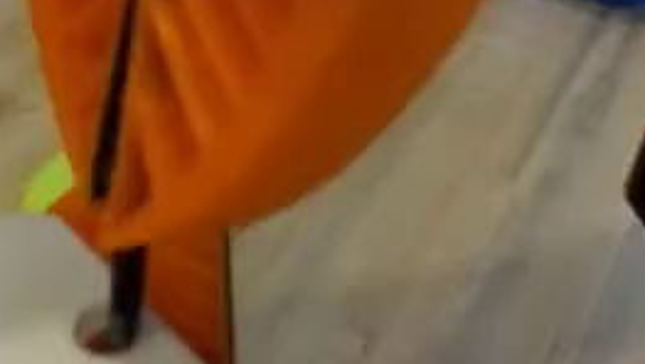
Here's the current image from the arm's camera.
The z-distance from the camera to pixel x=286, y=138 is 11 centimetres.
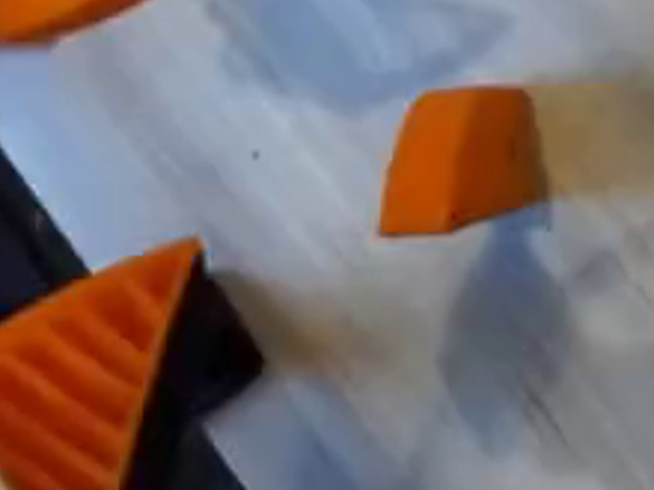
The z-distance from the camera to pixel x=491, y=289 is 36 centimetres.
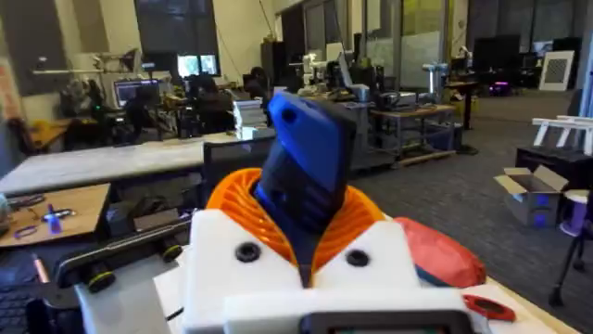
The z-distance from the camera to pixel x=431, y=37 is 564 centimetres.
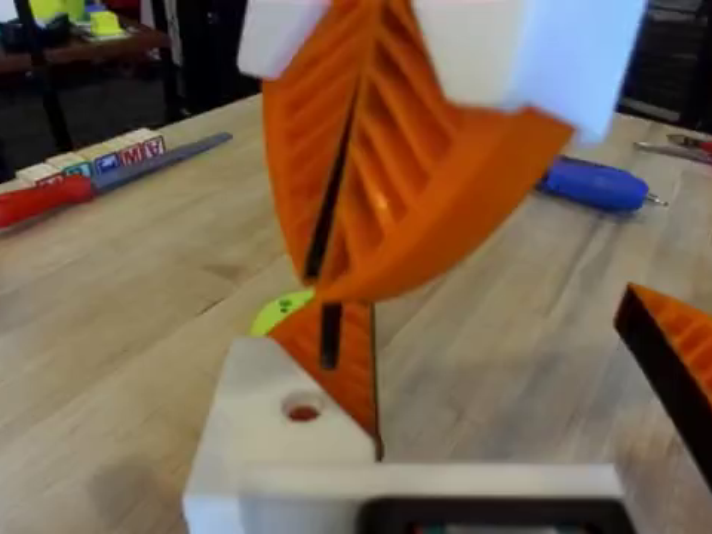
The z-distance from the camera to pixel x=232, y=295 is 44 centimetres.
